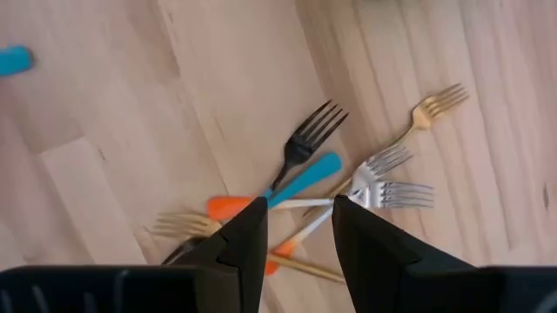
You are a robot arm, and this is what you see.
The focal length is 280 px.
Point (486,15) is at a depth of 264 millimeters.
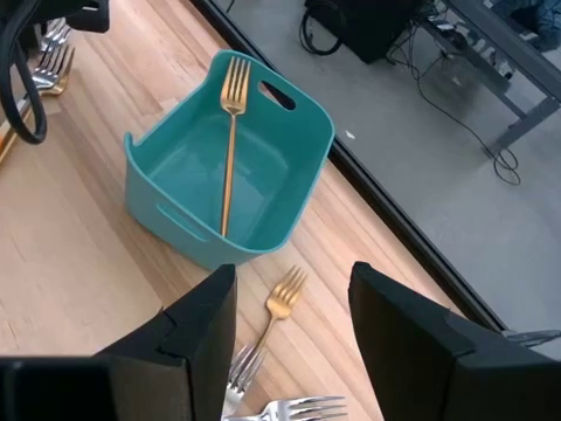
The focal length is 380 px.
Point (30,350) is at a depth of 248 millimeters.
